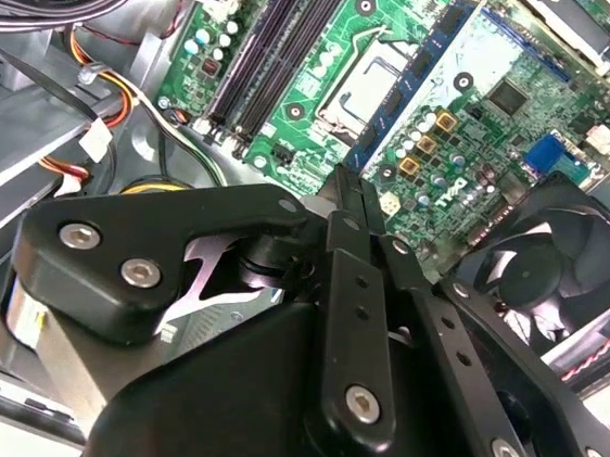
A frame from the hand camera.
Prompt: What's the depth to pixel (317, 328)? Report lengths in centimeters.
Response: I'd say 8.0 cm.

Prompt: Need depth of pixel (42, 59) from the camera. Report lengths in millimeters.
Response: Roughly 228 mm from the viewpoint.

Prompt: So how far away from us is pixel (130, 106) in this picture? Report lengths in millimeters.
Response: Depth: 260 mm.

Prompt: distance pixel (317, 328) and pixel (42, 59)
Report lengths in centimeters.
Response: About 23.2 cm apart.

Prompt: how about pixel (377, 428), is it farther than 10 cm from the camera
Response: Nope

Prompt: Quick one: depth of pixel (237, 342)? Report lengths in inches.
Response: Looks like 2.9 in.

